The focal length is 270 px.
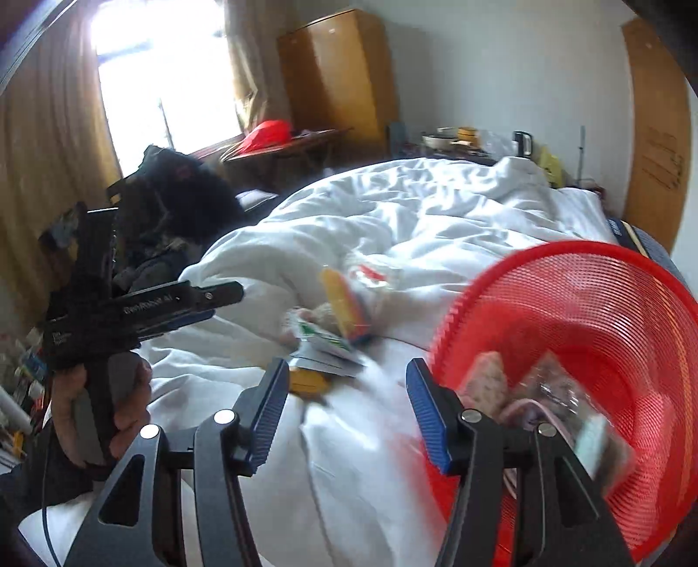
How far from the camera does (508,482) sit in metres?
0.148

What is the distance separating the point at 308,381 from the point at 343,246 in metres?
0.337

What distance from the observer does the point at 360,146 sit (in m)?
2.071

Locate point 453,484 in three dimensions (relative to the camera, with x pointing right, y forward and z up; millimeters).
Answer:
(69, 135, -126)

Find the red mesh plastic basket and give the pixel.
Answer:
(611, 305)

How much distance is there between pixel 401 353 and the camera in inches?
11.21

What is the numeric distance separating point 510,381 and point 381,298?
0.183 metres

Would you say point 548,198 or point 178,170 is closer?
point 548,198

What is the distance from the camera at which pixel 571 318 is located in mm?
251

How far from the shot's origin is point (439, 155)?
1744 millimetres

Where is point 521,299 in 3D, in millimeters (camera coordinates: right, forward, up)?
(195, 257, -6)

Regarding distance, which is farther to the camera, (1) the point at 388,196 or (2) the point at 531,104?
(2) the point at 531,104

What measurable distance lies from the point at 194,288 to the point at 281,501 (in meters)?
0.160

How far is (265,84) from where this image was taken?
65.88 inches

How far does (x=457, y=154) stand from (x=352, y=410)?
6.651ft

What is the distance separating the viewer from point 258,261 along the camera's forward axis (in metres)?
0.406

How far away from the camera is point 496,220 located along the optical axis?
0.578 m
